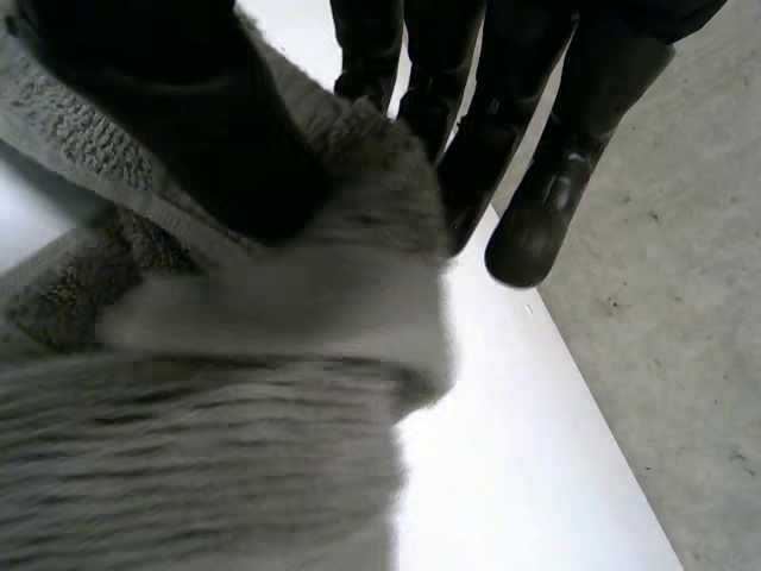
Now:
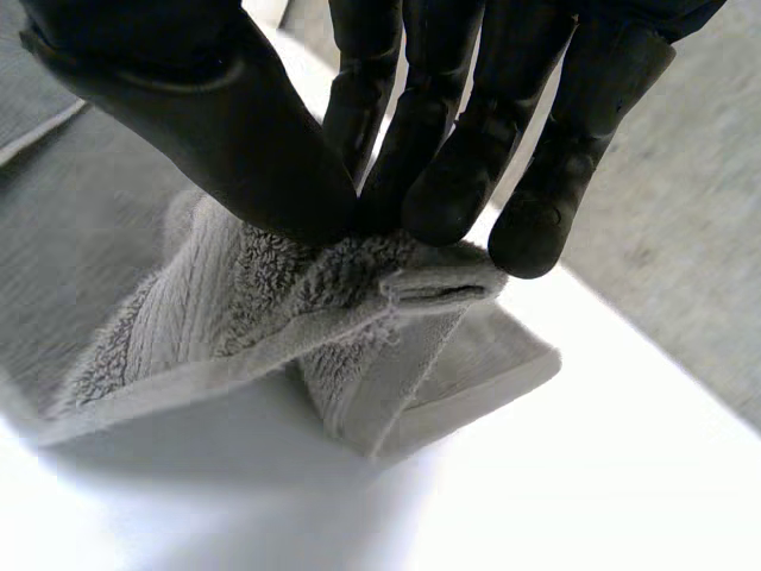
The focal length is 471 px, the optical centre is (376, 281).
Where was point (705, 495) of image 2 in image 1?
[588, 529]
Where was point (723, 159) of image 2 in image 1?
[717, 247]
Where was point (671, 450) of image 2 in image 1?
[574, 480]
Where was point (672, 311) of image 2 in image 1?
[617, 365]
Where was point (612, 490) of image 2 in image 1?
[516, 491]
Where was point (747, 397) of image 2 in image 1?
[649, 465]
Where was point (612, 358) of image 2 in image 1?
[552, 384]
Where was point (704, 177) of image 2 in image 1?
[695, 256]
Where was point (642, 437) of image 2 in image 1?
[555, 459]
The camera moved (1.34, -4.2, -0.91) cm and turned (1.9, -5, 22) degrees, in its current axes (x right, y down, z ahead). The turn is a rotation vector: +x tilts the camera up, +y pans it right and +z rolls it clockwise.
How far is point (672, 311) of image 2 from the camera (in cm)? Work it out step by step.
In image 1: (617, 365)
Lens distortion: small
Without the rotation = (617, 365) rotated by (-1.9, 5, -22) degrees = (690, 275)
Disparity in y = 275 - 311 = -36 px
Pixels from centre = 275 - 281 = -6 px
Depth = (focal length * move down - pixels from centre * move ahead) / disparity = (471 * (-4.2) - (-6) * (-0.91)) / (-36) = (-1978.2 - 5.46) / (-36) = -1983.66 / (-36) = 55.1 cm
